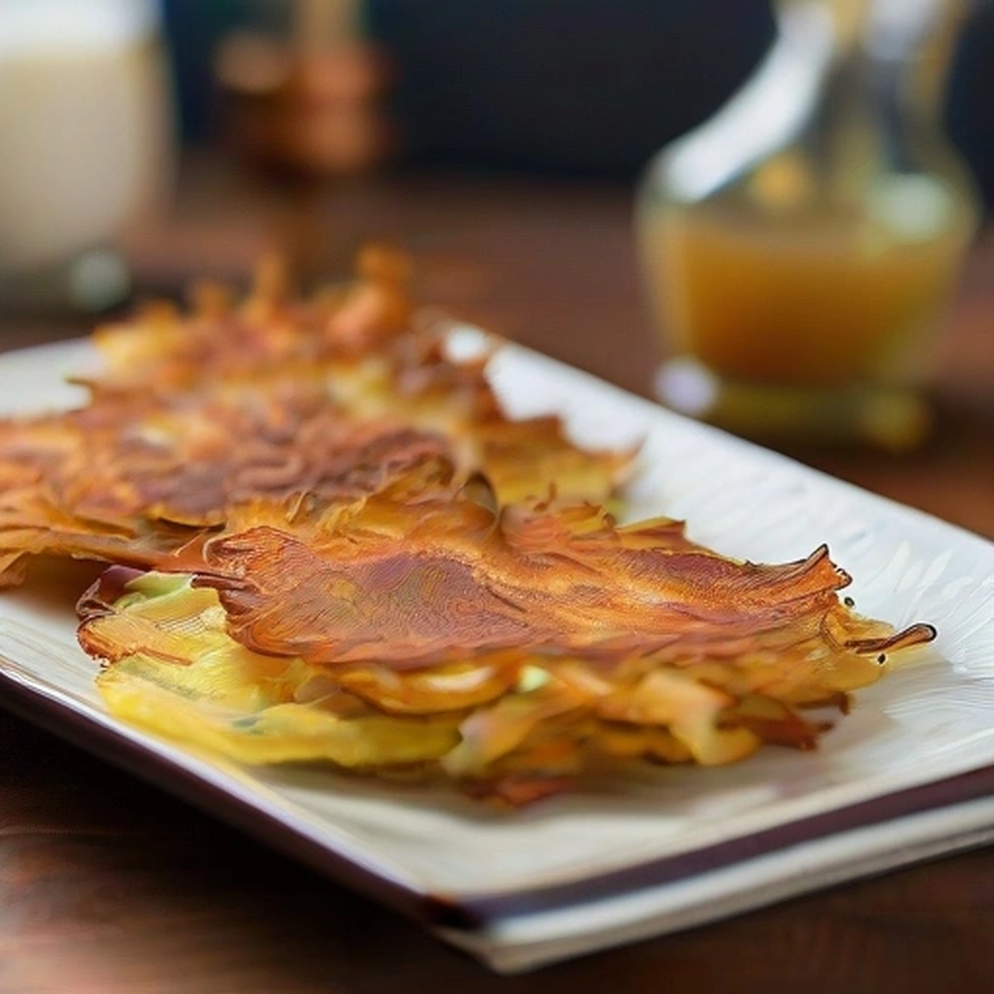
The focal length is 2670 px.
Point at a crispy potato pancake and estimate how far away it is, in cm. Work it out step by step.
Location: (476, 639)
Edge pixels: (80, 628), (925, 639)
Span in pixels = √((925 − 80)² + (639 − 628)²) = 845 px
Real span ≈ 10.5 cm
Depth = focal length × real span ÷ span in pixels = 2670 × 10.5 ÷ 845 = 33.2 cm
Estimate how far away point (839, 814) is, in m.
0.305
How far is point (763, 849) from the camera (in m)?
0.298
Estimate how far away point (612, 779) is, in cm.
31.8
